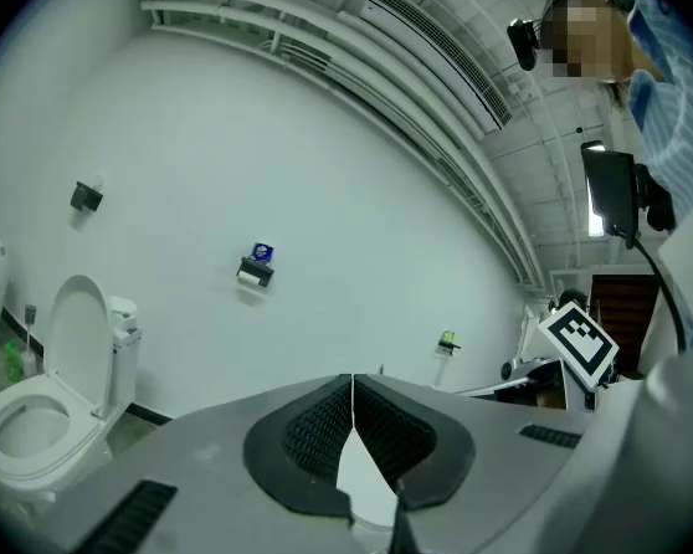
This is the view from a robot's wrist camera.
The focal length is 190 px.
nearest pick (the spot at pixel (452, 385), the spot at pixel (452, 157)): The spot at pixel (452, 157)
the spot at pixel (338, 385) or the spot at pixel (195, 295) in front: The spot at pixel (338, 385)
distance the spot at pixel (338, 385) to the spot at pixel (452, 157): 1.87 metres
the spot at pixel (391, 239) z-depth: 1.35 metres
range the spot at pixel (195, 295) to the spot at pixel (461, 374): 2.56 metres
the spot at pixel (422, 220) distance to camera: 1.52 metres
the spot at pixel (461, 374) depth: 1.83 metres
